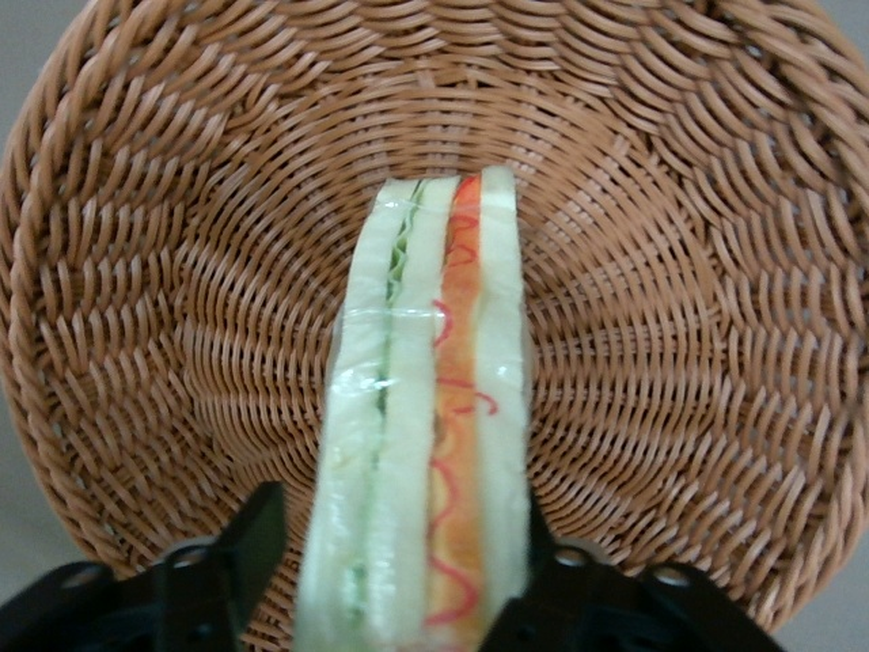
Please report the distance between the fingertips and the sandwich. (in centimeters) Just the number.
5.3
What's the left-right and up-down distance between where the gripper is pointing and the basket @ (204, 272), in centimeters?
8.0 left and 6.8 up
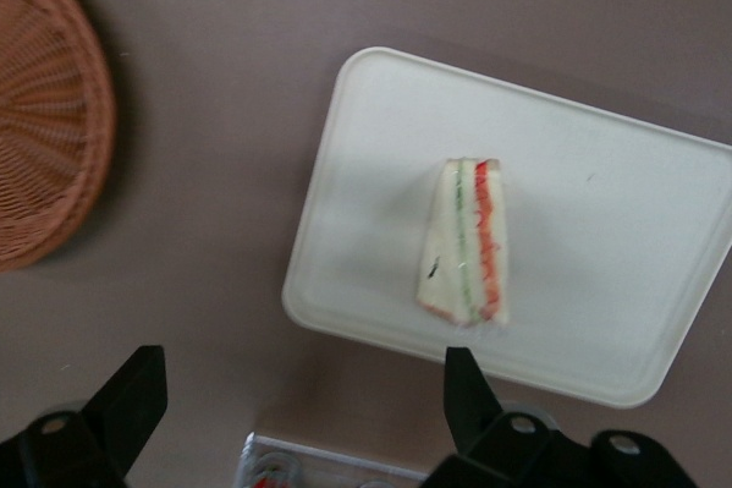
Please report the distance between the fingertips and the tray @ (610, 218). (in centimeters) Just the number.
36.7
